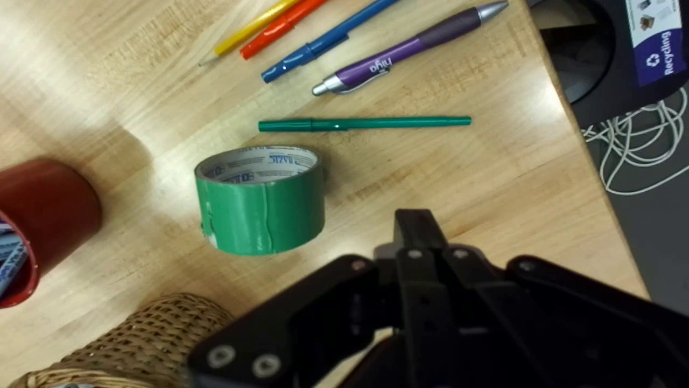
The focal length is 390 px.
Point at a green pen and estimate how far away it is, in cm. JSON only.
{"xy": [365, 123], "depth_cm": 28.9}
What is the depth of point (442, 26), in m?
0.255
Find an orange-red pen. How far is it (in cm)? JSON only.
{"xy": [282, 25], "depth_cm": 26.3}
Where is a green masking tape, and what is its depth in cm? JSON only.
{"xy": [263, 218], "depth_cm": 21.1}
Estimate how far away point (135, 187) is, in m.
0.322
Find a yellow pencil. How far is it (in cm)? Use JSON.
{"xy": [253, 25], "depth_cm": 26.6}
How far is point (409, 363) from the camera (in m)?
0.074
